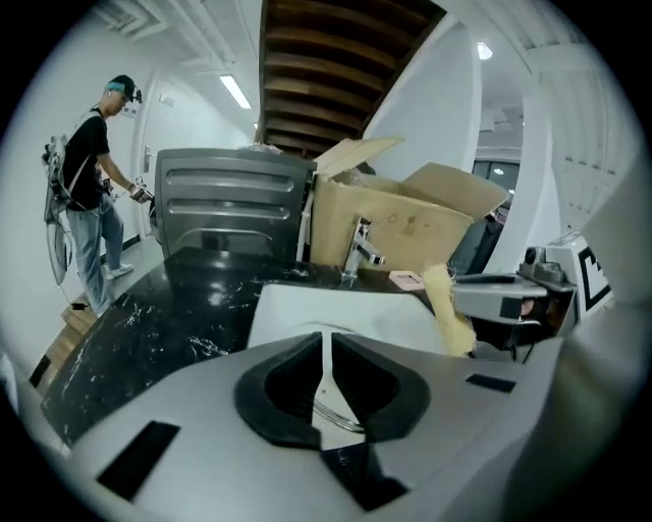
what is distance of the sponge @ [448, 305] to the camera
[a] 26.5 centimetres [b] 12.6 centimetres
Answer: b
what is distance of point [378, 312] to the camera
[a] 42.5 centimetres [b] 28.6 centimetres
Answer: a
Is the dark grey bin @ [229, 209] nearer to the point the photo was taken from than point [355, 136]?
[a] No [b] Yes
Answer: b
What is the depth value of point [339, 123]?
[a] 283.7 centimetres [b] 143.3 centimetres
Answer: b
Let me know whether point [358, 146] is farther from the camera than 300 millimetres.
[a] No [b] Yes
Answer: b
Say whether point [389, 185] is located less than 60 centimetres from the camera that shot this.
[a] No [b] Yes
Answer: a
